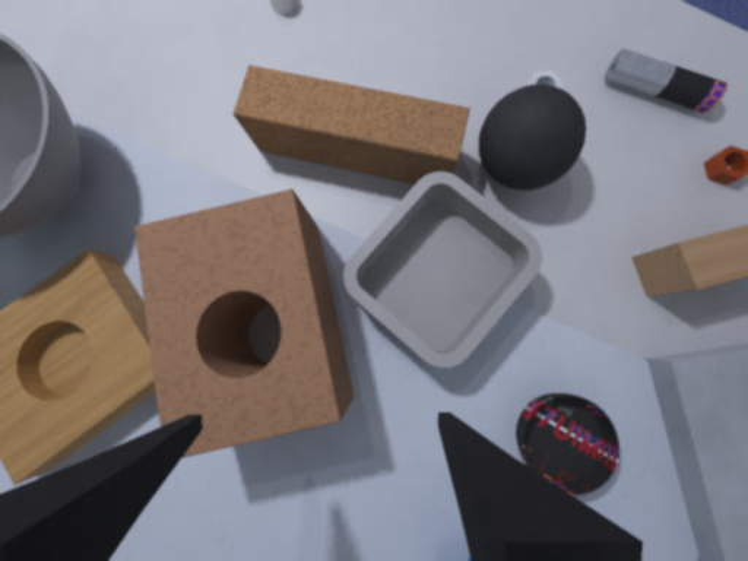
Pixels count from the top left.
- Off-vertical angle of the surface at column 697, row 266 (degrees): 89
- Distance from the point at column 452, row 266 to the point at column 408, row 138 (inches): 3.1
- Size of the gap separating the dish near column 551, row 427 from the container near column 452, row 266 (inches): 1.9
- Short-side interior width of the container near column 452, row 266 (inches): 2.7
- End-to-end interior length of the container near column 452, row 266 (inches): 3.0
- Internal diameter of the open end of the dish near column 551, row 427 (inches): 1.9
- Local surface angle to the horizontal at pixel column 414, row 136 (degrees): 0
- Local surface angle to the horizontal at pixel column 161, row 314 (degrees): 0
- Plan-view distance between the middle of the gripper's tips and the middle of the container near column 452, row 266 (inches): 3.3
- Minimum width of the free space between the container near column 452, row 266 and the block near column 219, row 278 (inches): 0.5
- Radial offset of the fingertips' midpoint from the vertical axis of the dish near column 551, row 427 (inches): 4.9
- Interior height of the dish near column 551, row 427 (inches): 0.5
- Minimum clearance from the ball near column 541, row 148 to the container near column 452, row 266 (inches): 0.7
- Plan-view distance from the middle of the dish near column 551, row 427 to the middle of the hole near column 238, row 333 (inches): 6.9
